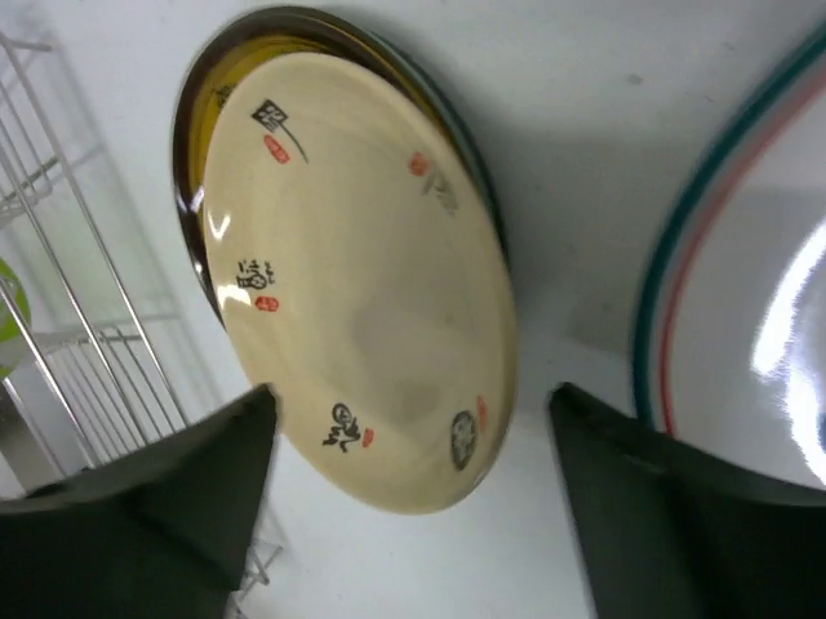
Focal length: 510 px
Q1. Would a person carrying the rack at (98, 364) over to the white plate at (374, 308) have to move it toward the right or the left side of the photo?
A1. right

Q2. Camera-relative depth: does the white plate at (374, 308) move closer or farther to get to the rack at (98, 364)?
A2. farther

